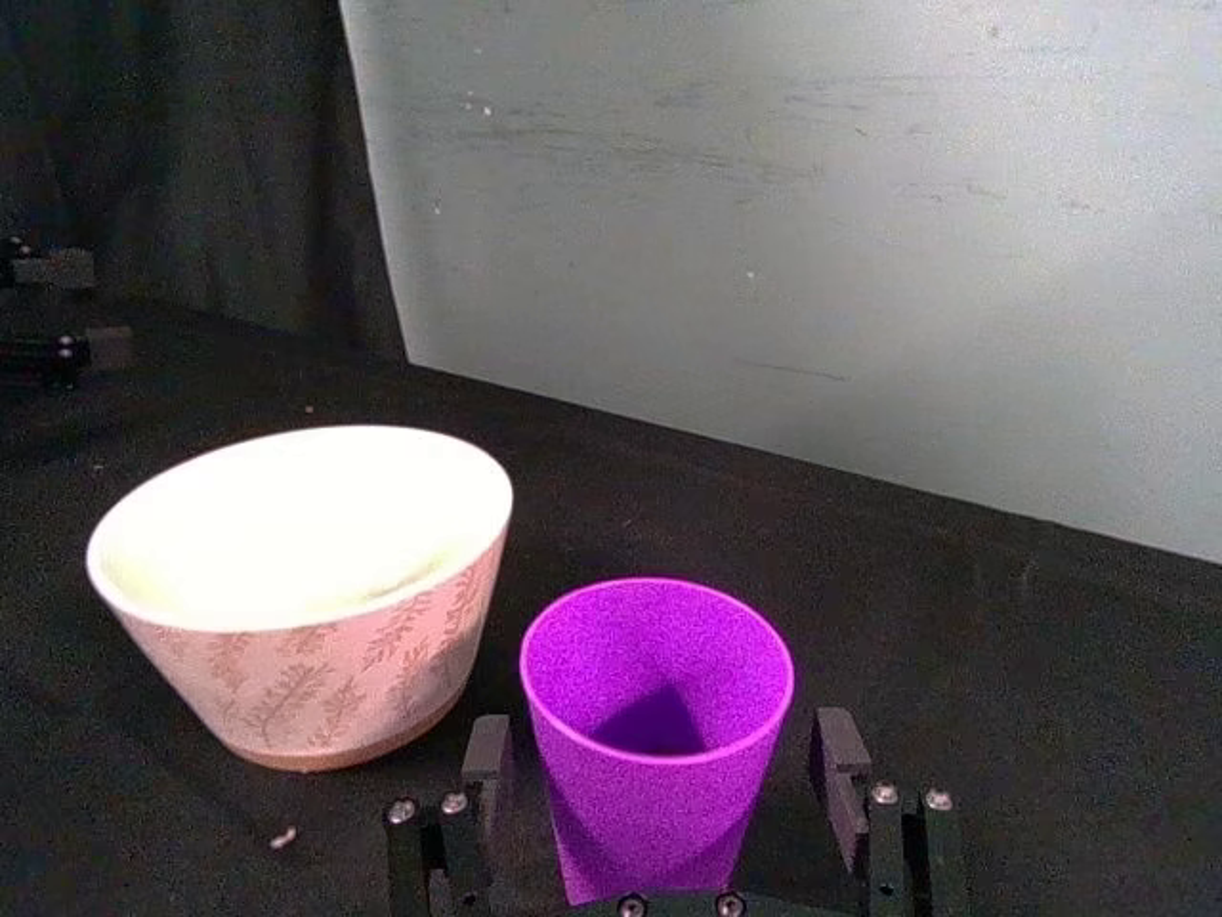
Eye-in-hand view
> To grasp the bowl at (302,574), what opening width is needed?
10.9 cm
